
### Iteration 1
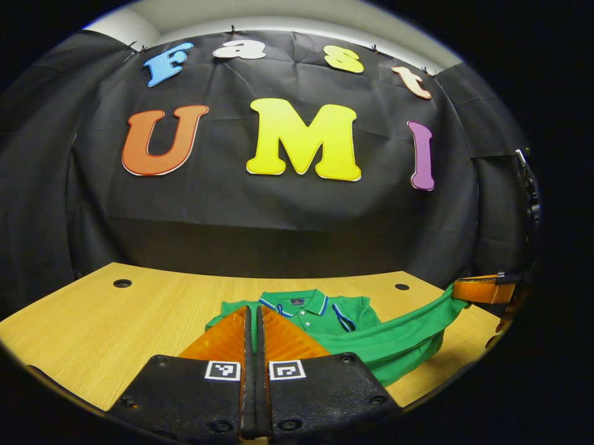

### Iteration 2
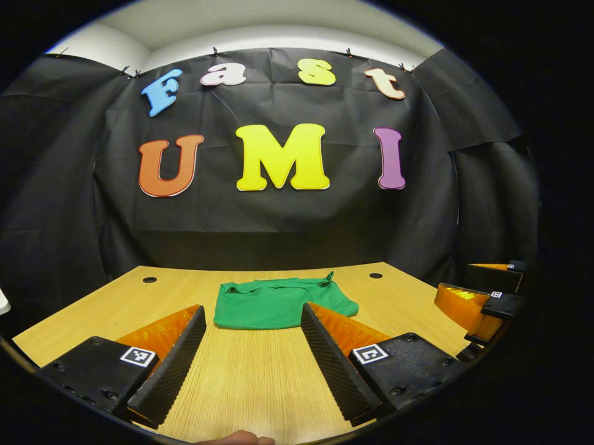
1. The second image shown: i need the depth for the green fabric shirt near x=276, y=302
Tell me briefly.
About 463 millimeters.
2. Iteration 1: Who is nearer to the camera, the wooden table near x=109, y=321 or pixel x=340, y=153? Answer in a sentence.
The wooden table near x=109, y=321 is closer.
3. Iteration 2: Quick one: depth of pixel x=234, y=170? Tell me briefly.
Somewhere near 687 millimeters.
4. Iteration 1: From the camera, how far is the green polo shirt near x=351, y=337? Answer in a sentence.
It's about 270 millimeters away.
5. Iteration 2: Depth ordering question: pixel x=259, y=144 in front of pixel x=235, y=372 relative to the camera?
no
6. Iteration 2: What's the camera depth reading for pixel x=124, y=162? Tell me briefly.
Maybe 566 millimeters.
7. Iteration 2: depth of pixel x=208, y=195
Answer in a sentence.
It's roughly 671 millimeters from the lens.
